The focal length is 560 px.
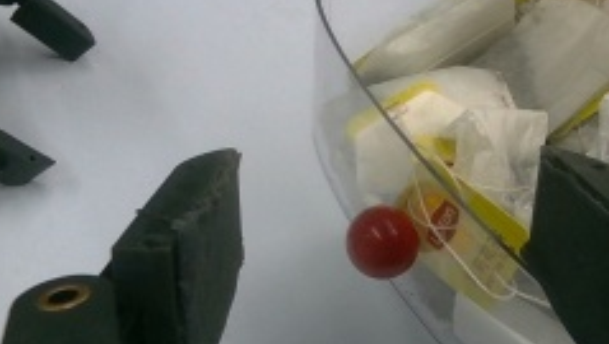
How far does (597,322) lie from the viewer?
77 millimetres

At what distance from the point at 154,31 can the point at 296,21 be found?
0.10 metres

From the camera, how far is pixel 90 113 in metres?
0.31

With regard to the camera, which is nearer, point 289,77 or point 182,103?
point 182,103

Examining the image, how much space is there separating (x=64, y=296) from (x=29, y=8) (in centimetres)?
28.7

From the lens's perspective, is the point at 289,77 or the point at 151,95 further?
the point at 289,77

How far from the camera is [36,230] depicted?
260 mm

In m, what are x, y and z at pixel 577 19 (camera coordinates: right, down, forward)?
(0.079, -0.044, 0.154)

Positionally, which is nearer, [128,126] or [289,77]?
[128,126]

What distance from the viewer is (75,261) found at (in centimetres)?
25.3

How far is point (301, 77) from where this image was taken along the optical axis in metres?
0.36

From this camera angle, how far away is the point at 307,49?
377 mm

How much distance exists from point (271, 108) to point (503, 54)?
0.19 m

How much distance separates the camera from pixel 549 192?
89mm

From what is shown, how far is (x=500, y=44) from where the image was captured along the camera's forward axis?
165 millimetres

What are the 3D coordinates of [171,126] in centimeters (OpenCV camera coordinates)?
(-7.3, -2.6, 31.3)

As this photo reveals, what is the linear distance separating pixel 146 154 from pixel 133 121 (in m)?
0.03
